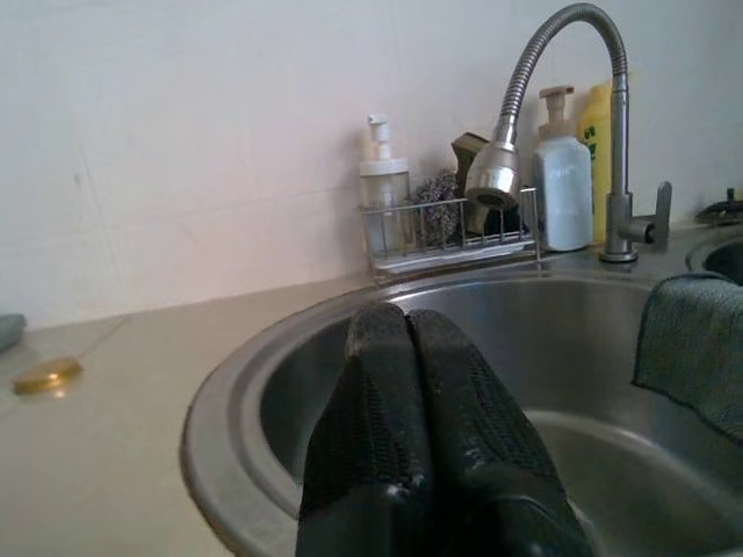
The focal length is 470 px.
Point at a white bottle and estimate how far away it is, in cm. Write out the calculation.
Pixel: (561, 167)
Endpoints: (558, 87), (565, 249)
Apparent size = √((565 - 558)² + (249 - 87)²) = 162 px
True size ≈ 18.0 cm
Depth = focal length · true size / apparent size = 470 · 18.0 / 162 = 52.2 cm
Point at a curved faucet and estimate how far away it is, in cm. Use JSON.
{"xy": [493, 182], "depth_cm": 31.7}
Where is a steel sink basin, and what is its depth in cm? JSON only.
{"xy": [654, 482], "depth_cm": 39.1}
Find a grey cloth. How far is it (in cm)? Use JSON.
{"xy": [690, 342], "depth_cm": 37.1}
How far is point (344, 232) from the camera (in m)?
0.565
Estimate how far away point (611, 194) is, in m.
0.490
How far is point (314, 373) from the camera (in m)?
0.405
